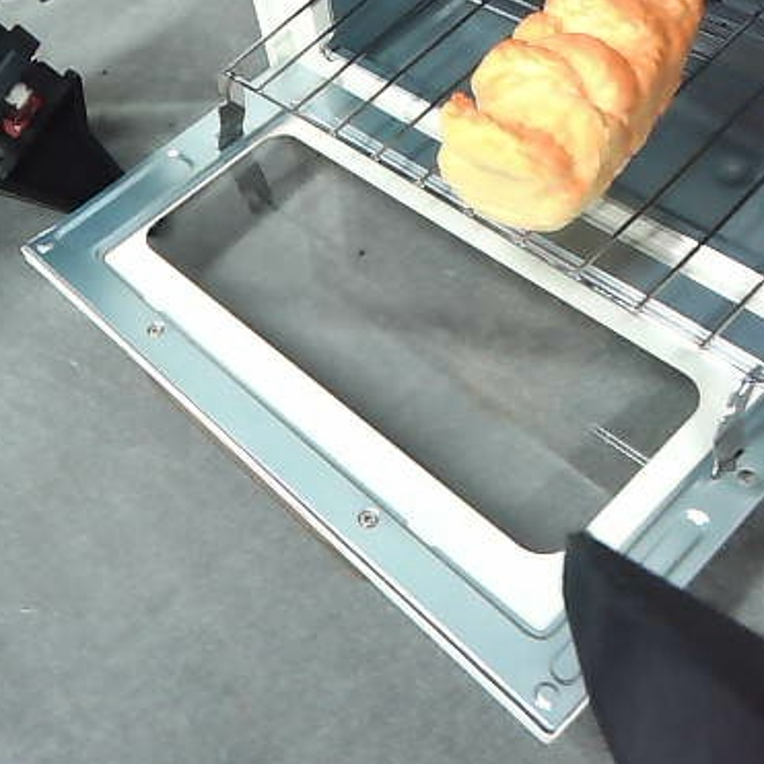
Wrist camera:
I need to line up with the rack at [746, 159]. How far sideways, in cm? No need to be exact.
20 cm right
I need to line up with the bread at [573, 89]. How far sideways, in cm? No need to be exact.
10 cm right
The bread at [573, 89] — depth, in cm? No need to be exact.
29 cm
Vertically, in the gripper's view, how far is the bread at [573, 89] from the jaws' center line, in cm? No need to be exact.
4 cm up
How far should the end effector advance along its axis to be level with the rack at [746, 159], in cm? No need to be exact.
29 cm
